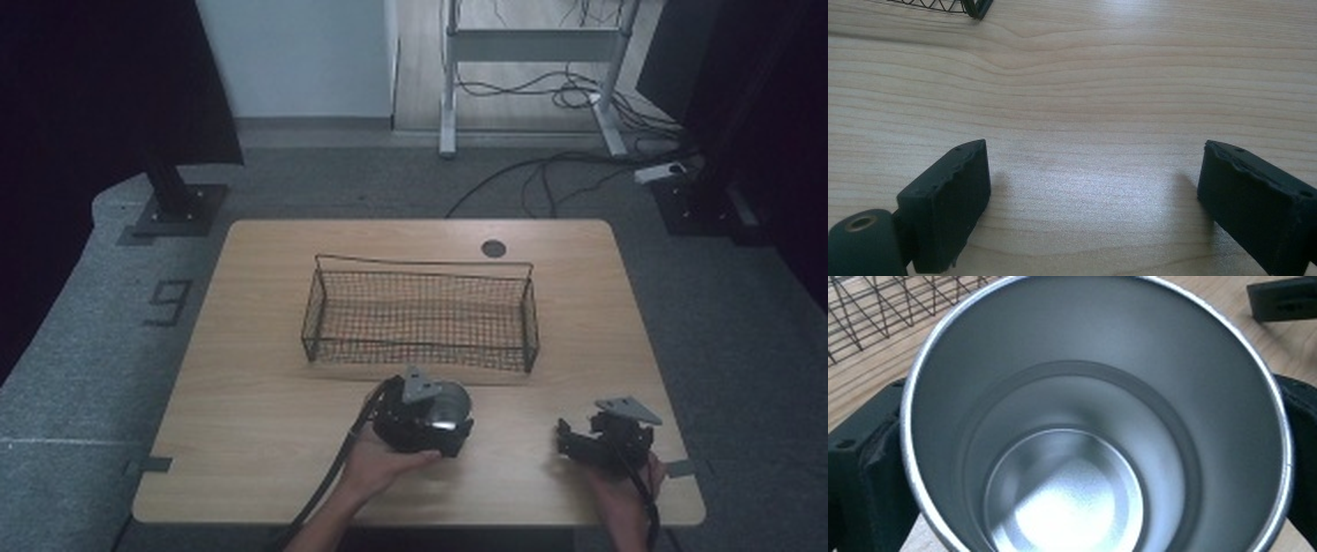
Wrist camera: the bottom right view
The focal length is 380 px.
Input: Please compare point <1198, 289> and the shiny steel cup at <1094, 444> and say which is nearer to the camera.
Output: the shiny steel cup at <1094, 444>
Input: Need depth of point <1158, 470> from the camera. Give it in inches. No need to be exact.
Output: 4 in
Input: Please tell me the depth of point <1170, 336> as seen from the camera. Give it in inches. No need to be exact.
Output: 4 in
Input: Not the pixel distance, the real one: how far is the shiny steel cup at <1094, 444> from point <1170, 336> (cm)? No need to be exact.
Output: 4 cm
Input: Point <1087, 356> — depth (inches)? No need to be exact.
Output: 4 in
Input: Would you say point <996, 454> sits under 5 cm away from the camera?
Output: no
